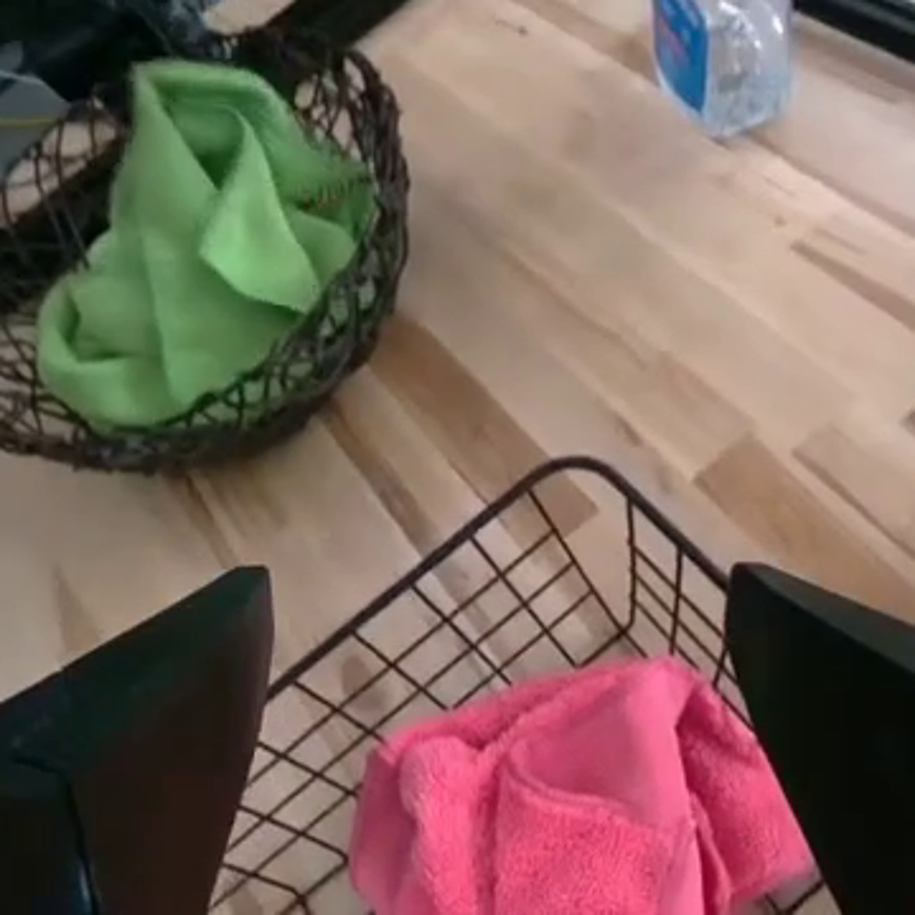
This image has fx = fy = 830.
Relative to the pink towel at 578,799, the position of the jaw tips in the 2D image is higher.
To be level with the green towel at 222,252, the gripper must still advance 34.1 cm.
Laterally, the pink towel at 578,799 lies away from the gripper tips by 4.0 cm to the right.
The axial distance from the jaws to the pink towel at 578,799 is 13.9 cm.
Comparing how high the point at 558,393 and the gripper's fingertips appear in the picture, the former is higher.
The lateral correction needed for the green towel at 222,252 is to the left.
